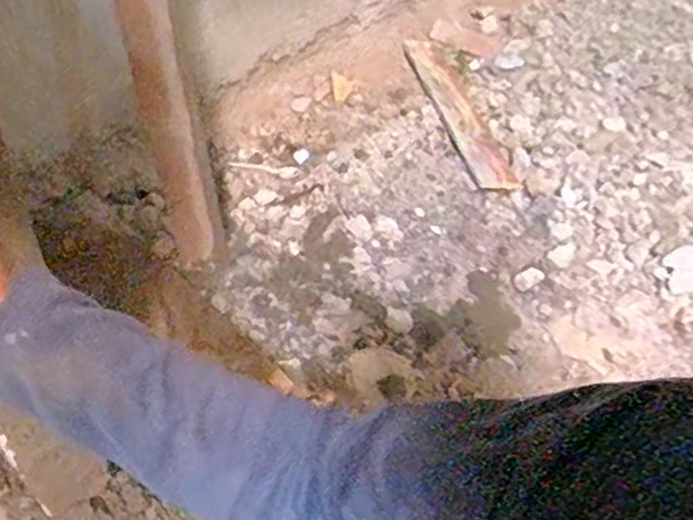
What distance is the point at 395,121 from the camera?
4.972ft

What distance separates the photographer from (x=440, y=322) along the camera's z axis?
1.16m

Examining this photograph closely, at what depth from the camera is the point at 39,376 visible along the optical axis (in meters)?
0.31

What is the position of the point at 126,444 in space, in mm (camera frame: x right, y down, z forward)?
(-122, 103, 354)

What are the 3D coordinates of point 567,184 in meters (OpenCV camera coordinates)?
(0.434, -0.149, 1.448)

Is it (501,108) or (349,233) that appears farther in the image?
(501,108)

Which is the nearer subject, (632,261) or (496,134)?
(632,261)

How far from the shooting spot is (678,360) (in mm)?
1205

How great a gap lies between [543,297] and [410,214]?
0.928 ft

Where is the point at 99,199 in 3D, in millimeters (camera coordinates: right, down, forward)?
(-458, -113, 1183)

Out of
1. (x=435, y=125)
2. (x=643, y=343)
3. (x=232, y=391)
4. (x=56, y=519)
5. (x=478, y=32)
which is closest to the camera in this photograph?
(x=232, y=391)

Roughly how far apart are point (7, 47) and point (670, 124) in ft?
4.63

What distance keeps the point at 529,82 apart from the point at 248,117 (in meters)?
0.70

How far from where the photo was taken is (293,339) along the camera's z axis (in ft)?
3.53

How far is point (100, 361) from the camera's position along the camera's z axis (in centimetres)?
32.4

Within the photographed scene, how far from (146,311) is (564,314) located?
2.340 ft

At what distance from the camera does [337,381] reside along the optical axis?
1.05 metres

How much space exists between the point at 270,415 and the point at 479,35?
5.329 feet

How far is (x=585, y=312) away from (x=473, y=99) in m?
0.61

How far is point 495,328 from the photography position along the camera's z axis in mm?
1178

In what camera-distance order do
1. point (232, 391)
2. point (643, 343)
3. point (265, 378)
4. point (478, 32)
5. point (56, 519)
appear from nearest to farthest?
point (232, 391) < point (56, 519) < point (265, 378) < point (643, 343) < point (478, 32)

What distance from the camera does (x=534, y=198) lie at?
1.44 m
